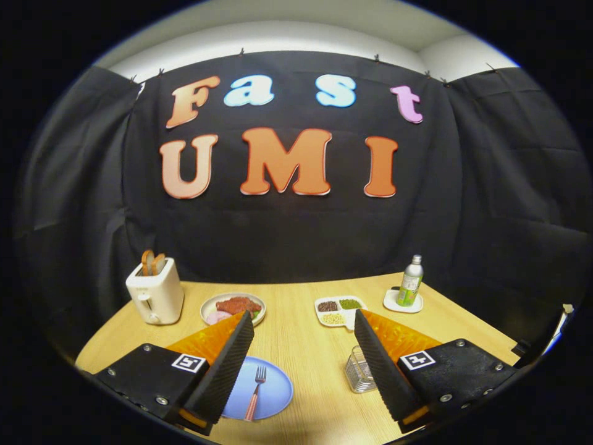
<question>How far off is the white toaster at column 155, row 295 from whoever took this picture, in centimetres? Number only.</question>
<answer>38.5</answer>
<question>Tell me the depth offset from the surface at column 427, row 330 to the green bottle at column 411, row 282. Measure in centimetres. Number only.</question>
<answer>10.1</answer>
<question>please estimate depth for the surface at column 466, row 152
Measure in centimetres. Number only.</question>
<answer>69.1</answer>
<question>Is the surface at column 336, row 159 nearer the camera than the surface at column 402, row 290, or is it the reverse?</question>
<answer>surface at column 402, row 290</answer>
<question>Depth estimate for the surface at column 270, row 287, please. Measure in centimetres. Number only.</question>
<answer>68.7</answer>
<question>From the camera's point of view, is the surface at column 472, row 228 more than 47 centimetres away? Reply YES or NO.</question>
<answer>YES</answer>
